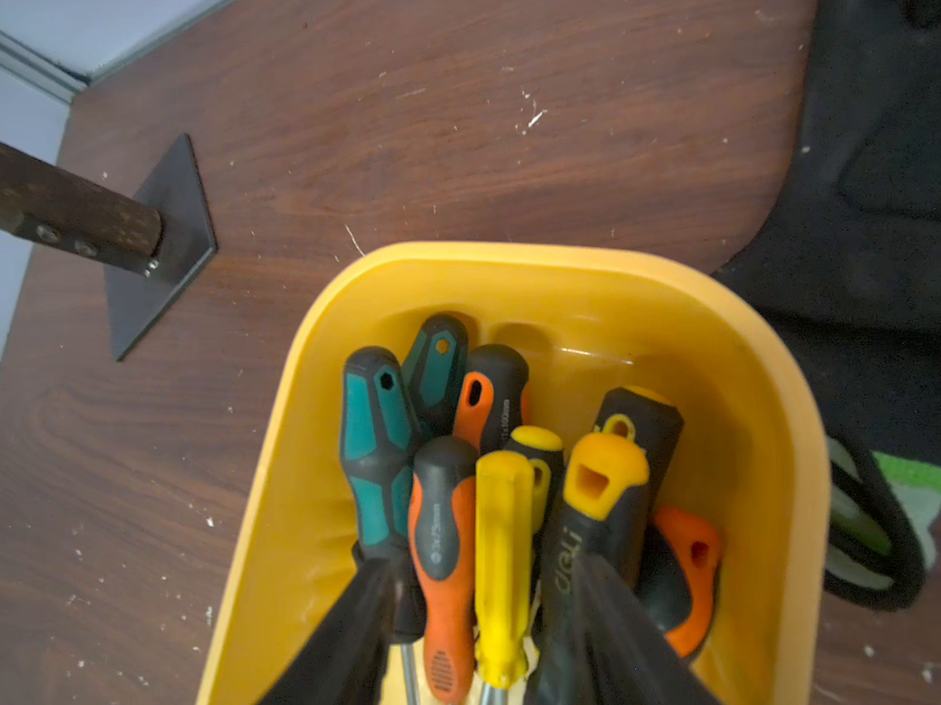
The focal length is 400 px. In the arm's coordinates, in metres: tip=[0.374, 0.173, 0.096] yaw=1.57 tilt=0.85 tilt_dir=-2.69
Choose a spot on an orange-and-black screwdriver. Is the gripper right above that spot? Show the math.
Orange-and-black screwdriver: at (441, 516)
Going straight down, the gripper lands at: (531, 560)
Gap right in the image: about -0.025 m
Gap up in the image: about 0.011 m
Image right, in the arm's axes = (cos(yaw), sin(yaw)) = (cos(1.57), sin(1.57)) = (0.001, 1.000)
Image up, in the arm's axes = (-sin(yaw), cos(yaw)) = (-1.000, 0.001)
Move = gap right * image right + gap up * image up = -0.025 * (0.001, 1.000) + 0.011 * (-1.000, 0.001) = (-0.011, -0.025) m
Goal = tip + move = (0.374, 0.173) + (-0.011, -0.025) = (0.363, 0.148) m
Distance to move = sqrt((-0.011)^2 + (-0.025)^2) = 0.027 m
Lined up (within 0.02 m)? 0.027 >= 0.02, so no
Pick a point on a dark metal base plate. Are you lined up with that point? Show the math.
Dark metal base plate: at (142, 296)
Going straight down, the gripper lands at: (531, 560)
Gap right in the image: about -0.360 m
Gap up in the image: about 0.163 m
Image right, in the arm's axes = (cos(yaw), sin(yaw)) = (cos(1.57), sin(1.57)) = (0.001, 1.000)
Image up, in the arm's axes = (-sin(yaw), cos(yaw)) = (-1.000, 0.001)
Move = gap right * image right + gap up * image up = -0.360 * (0.001, 1.000) + 0.163 * (-1.000, 0.001) = (-0.163, -0.360) m
Goal = tip + move = (0.374, 0.173) + (-0.163, -0.360) = (0.211, -0.187) m
Distance to move = sqrt((-0.163)^2 + (-0.360)^2) = 0.395 m
Lined up (within 0.02 m)? 0.395 >= 0.02, so no
